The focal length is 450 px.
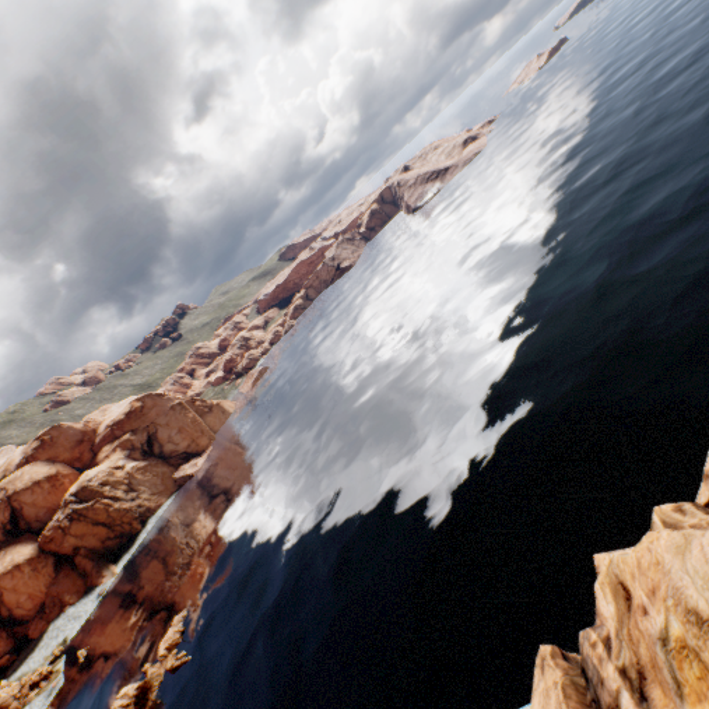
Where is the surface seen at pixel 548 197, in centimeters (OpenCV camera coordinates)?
(2938, -2349, 6684)

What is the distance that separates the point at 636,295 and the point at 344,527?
108 feet

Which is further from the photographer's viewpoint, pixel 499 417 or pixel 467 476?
pixel 499 417

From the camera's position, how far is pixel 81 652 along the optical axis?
6682 centimetres

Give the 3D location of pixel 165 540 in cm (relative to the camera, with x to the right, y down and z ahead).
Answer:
(-3299, 3278, 7922)

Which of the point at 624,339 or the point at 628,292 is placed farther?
the point at 628,292

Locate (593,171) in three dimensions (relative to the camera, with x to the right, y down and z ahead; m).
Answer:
(33.55, -25.54, 61.89)

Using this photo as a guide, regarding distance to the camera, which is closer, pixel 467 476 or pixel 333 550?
pixel 467 476

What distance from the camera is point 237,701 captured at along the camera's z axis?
3545 cm

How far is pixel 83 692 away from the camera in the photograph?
189 feet

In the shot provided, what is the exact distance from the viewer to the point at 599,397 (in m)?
31.1

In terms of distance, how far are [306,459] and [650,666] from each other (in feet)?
180

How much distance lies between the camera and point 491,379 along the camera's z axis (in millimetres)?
42547

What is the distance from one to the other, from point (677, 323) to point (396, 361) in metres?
36.6

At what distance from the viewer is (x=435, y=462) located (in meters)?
39.4

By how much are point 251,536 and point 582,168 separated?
69.4 meters

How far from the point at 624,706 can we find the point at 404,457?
35793 millimetres

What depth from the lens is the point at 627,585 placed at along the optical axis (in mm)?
9587

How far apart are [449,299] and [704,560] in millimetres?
60404

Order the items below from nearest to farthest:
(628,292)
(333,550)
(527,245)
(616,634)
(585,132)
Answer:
1. (616,634)
2. (628,292)
3. (333,550)
4. (527,245)
5. (585,132)

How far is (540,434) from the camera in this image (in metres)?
32.6

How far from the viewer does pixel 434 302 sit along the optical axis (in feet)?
228

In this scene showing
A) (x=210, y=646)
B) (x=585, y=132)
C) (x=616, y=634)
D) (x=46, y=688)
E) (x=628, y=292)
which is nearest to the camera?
(x=616, y=634)
